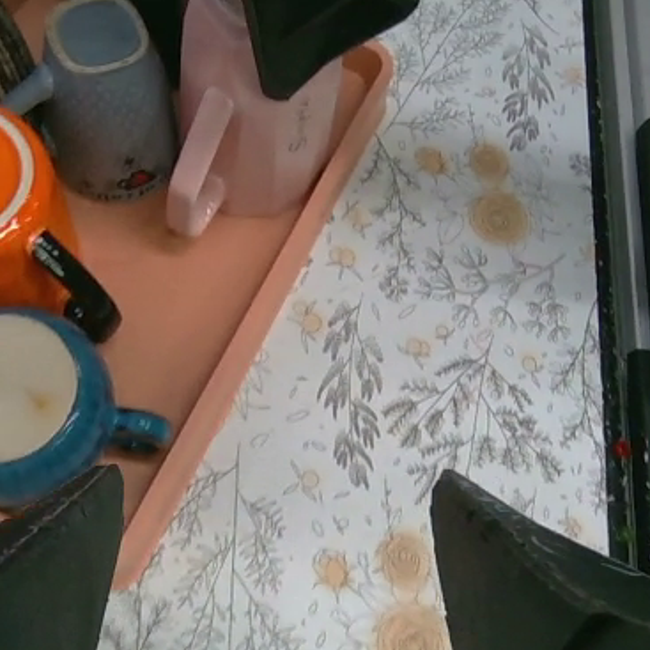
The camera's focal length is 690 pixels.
> From the wrist camera's view, which side of the black handle faces toward the gripper: left or right?
right
> Is a small leftward camera yaw a good way to centre the blue-grey mug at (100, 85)?
yes
